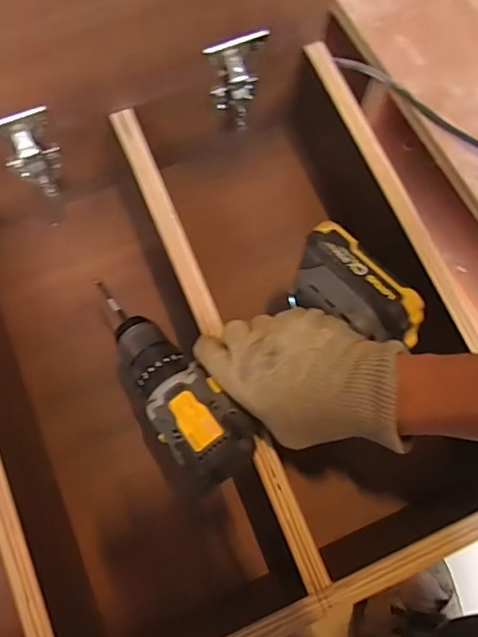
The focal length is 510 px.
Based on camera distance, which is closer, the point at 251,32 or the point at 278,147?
the point at 251,32

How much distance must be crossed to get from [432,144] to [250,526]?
441 millimetres

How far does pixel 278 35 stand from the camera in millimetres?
493

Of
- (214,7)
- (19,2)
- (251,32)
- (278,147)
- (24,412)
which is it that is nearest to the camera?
(19,2)

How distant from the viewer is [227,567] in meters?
0.524

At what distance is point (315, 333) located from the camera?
369 mm

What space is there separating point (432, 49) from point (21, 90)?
0.431 metres

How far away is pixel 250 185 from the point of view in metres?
0.649

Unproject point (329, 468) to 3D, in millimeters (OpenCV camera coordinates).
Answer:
(97, 160, 547)

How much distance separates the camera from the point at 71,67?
423 mm

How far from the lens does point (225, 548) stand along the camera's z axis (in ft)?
1.727

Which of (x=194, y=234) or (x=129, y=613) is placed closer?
(x=129, y=613)

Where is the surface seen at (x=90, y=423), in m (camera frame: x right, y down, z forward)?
(-0.159, 0.112, 0.545)

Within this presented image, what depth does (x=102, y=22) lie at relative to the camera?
39.2cm

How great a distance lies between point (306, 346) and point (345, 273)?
7.9cm

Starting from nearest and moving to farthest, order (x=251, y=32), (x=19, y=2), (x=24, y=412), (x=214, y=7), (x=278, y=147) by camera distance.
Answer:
(x=19, y=2) < (x=214, y=7) < (x=251, y=32) < (x=24, y=412) < (x=278, y=147)

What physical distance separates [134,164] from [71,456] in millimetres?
306

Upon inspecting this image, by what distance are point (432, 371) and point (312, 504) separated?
10.16 inches

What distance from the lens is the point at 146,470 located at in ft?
1.765

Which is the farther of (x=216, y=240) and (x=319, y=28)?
(x=216, y=240)

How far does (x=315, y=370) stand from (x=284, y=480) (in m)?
0.115

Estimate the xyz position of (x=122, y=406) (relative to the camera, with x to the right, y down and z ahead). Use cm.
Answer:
(-12.5, 9.5, 55.0)

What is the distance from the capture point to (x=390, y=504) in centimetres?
50.0
